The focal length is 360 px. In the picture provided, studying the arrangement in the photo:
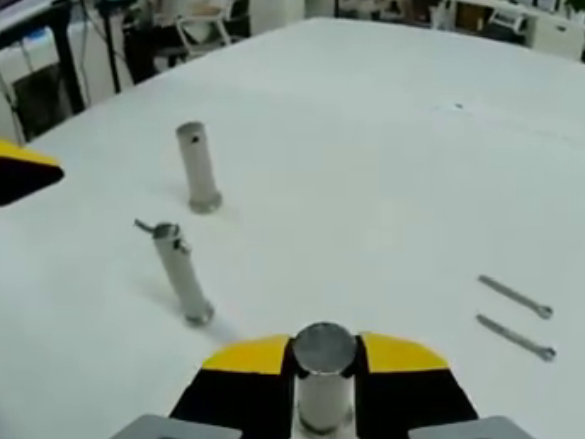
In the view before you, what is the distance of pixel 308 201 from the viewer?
0.266m

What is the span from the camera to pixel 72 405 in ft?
0.464

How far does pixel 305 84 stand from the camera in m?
0.473

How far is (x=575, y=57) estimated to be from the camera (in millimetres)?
1896

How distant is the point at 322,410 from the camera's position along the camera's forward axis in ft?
0.401

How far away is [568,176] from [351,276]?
0.249 m

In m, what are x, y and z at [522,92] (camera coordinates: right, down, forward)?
(0.357, -0.188, 0.450)

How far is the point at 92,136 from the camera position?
38.3 cm

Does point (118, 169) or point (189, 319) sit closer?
point (189, 319)

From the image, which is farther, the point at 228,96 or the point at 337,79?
the point at 337,79

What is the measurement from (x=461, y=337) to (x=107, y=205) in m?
0.274

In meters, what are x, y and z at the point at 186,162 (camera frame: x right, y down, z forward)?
(-0.074, -0.038, 0.239)

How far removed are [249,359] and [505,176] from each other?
0.931 feet

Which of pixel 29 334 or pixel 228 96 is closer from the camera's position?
pixel 29 334

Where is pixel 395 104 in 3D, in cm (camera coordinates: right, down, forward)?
(12.4, -13.8, 40.7)

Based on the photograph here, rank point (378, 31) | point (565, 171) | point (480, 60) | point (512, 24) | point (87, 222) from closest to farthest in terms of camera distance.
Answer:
1. point (87, 222)
2. point (565, 171)
3. point (480, 60)
4. point (378, 31)
5. point (512, 24)

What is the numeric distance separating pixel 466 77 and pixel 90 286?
570 millimetres

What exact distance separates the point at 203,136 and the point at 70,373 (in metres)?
0.172

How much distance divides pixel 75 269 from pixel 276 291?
142 mm

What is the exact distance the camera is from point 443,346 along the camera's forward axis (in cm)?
16.6

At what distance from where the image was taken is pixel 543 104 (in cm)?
41.2

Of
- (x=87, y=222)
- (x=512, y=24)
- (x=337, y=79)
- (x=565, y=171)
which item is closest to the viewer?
(x=87, y=222)

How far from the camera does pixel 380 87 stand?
0.454 metres
